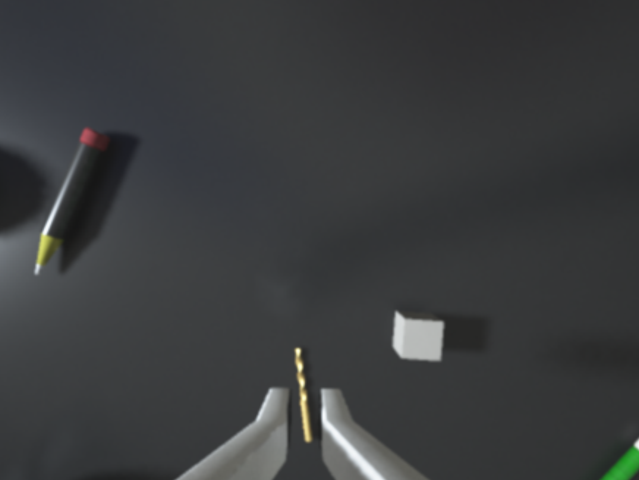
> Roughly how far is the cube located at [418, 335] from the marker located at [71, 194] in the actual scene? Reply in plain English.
I'd say 8.0 inches.
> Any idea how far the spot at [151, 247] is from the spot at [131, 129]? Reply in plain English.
It comes to 2.7 inches.
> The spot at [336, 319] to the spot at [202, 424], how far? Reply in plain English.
I'd say 3.9 inches.
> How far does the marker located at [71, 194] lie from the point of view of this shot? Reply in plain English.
Depth: 8.3 inches.
